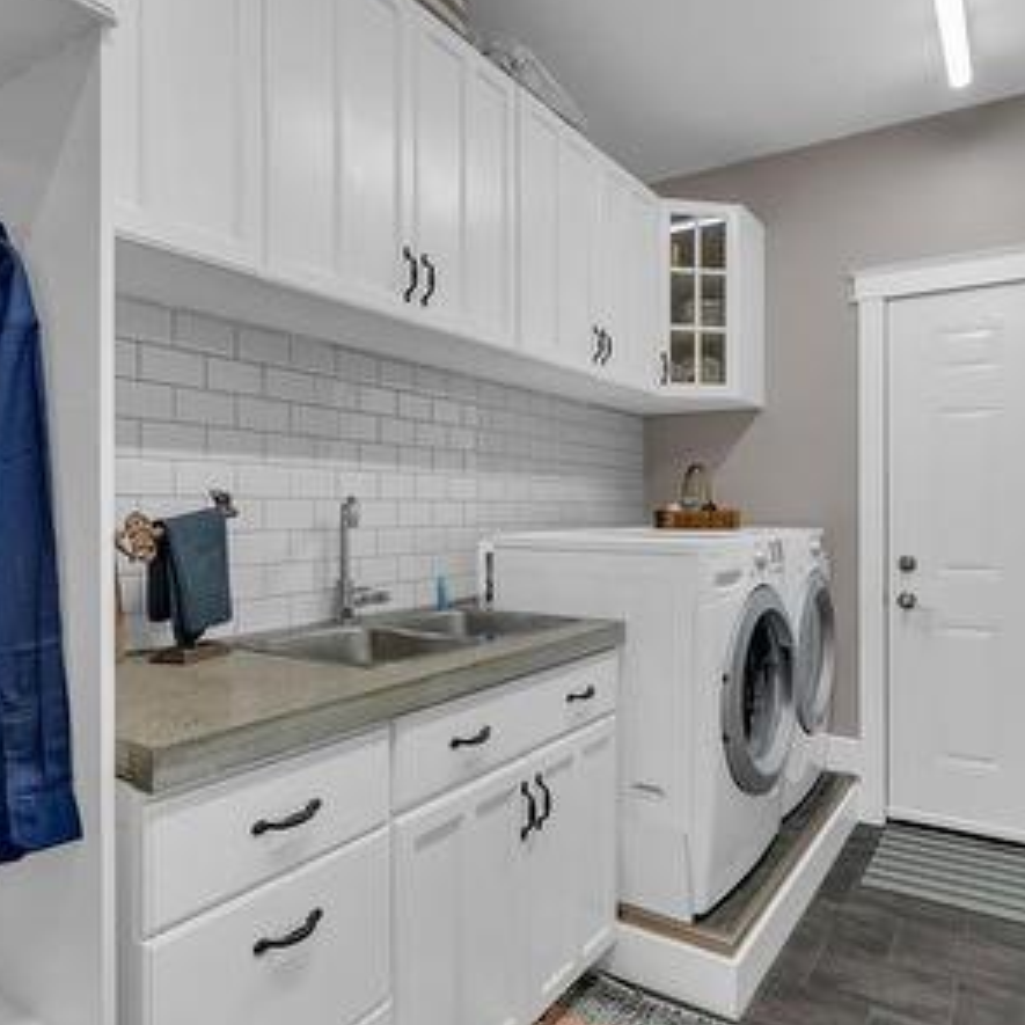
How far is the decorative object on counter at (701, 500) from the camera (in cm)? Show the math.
Edges: (653, 512), (740, 512)
Real span ≈ 30.7 cm
Span in pixels = 740 - 653 = 87 px
Focal length ≈ 830 px
Depth = focal length · real span / span in pixels = 830 · 30.7 / 87 = 292.9 cm
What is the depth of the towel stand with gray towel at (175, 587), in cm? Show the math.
Edges: (178, 513), (178, 664)
Real span ≈ 30.7 cm
Span in pixels = 664 - 513 = 151 px
Depth = focal length · real span / span in pixels = 830 · 30.7 / 151 = 168.7 cm
